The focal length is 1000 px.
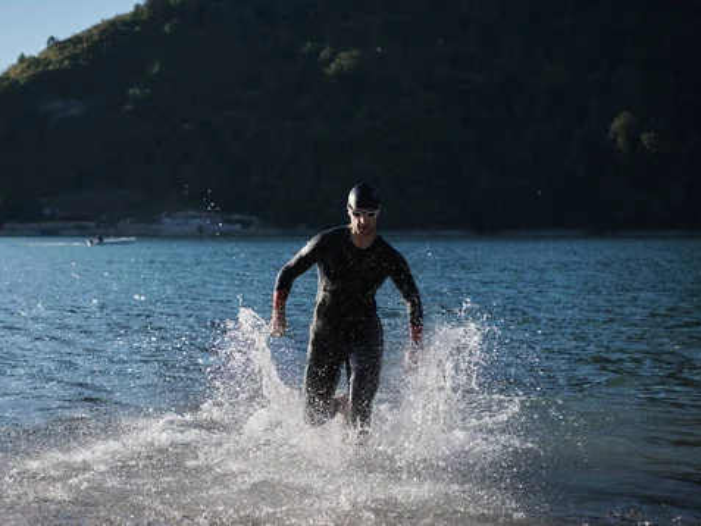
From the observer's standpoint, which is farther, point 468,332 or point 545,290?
point 545,290

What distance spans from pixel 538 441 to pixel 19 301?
34.1 m

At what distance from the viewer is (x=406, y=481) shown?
11295 millimetres

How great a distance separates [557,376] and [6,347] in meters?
14.1

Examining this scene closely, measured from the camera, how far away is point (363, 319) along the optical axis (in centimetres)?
1141

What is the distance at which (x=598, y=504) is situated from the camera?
34.7 ft

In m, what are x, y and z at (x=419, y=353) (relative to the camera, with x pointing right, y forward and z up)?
(0.78, 11.28, -1.02)

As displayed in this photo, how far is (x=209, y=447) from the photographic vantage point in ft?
42.8

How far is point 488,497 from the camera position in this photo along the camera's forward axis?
10.8 m

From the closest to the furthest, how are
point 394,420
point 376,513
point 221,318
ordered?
1. point 376,513
2. point 394,420
3. point 221,318

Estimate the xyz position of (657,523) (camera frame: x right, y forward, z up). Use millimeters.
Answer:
(3016, 9914, -2563)

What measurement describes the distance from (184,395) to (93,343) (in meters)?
9.98

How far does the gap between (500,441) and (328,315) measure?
3.82 meters

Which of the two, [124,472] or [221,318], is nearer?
[124,472]

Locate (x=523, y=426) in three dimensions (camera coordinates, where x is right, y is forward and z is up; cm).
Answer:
(258, 1497, -244)

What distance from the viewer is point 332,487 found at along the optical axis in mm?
10850

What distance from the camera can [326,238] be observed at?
11.1 m

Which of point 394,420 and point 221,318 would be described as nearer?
point 394,420

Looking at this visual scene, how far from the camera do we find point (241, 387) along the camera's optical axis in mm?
18873

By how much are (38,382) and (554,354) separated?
12218 millimetres

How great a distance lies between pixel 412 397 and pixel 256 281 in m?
45.0

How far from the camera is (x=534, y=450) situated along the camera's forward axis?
1326 centimetres

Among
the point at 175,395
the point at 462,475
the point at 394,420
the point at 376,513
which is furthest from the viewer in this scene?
the point at 175,395
